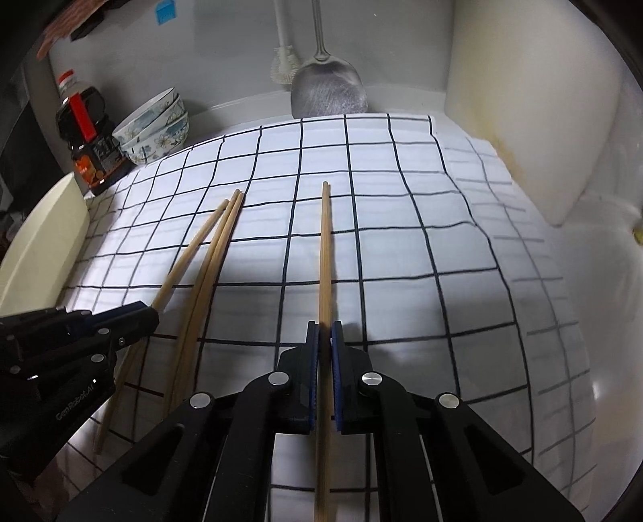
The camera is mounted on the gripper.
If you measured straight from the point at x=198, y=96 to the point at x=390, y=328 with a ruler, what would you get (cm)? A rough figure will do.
43 cm.

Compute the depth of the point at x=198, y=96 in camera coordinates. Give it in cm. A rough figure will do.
29 cm.

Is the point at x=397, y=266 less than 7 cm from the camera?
No.

